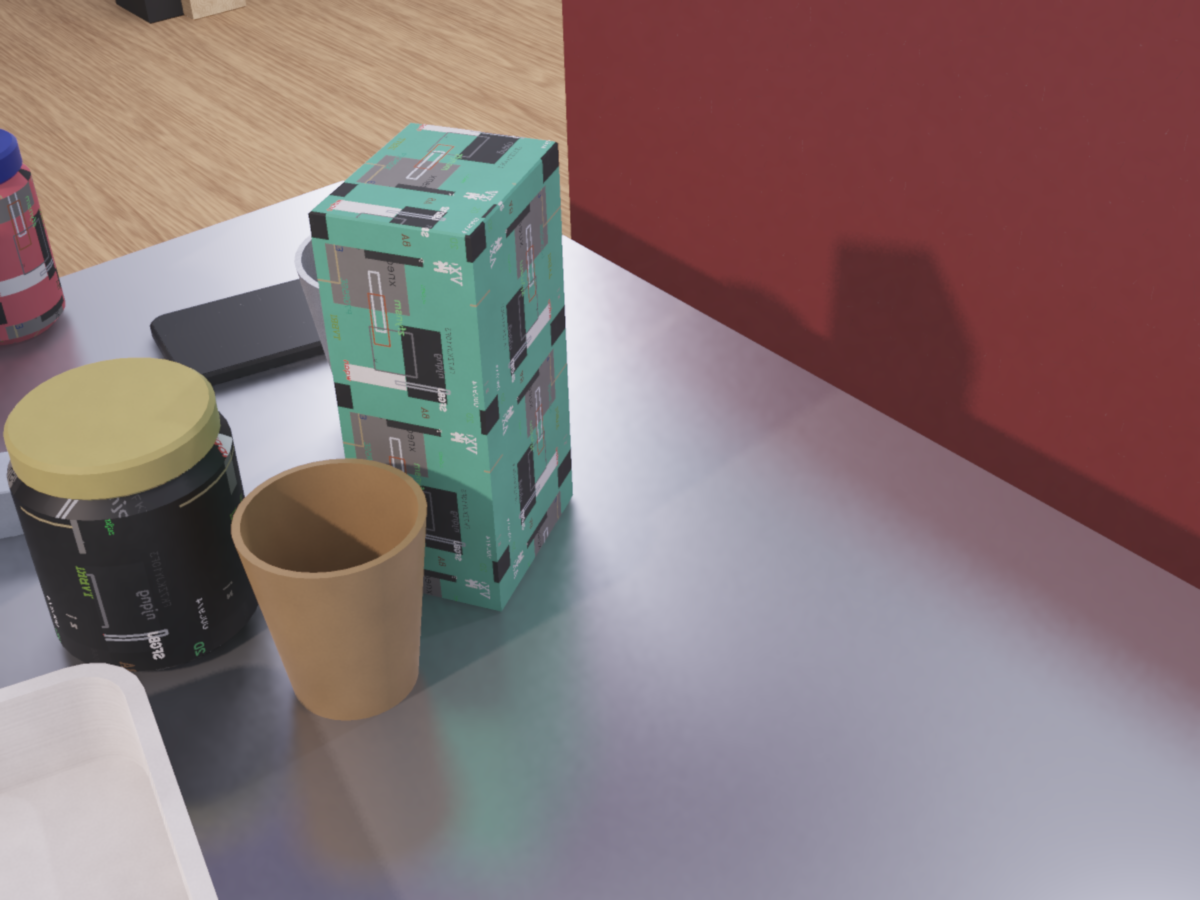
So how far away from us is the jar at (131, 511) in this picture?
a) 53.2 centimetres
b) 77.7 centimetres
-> a
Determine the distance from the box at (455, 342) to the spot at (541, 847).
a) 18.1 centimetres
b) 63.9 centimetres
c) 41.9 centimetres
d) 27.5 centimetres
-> a
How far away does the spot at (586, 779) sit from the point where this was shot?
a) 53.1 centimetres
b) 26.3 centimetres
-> a
